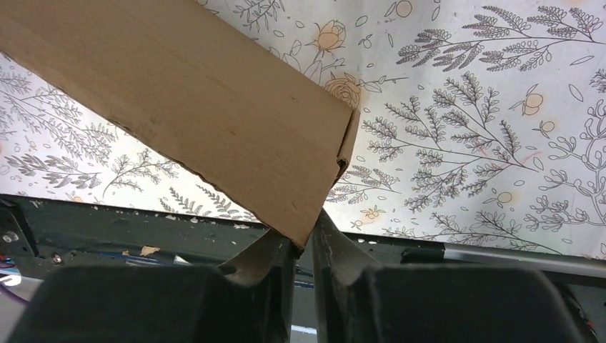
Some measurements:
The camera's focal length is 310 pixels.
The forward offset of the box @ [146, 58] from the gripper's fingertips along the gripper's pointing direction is 0.03m.
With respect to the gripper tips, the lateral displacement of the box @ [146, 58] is 0.06m left.
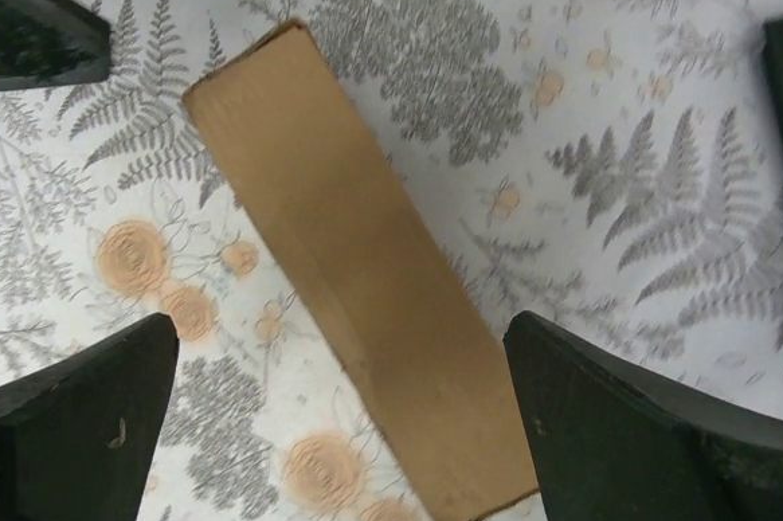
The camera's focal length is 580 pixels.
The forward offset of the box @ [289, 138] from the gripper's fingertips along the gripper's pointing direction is 0.08m.
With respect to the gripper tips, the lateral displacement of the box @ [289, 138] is 0.02m left.
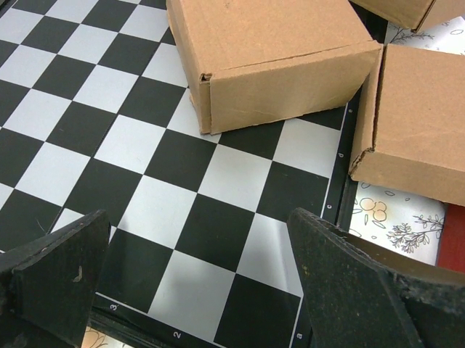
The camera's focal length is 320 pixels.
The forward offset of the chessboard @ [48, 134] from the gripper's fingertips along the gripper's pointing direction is 0.07m.
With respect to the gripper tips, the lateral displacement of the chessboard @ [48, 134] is 0.10m left.
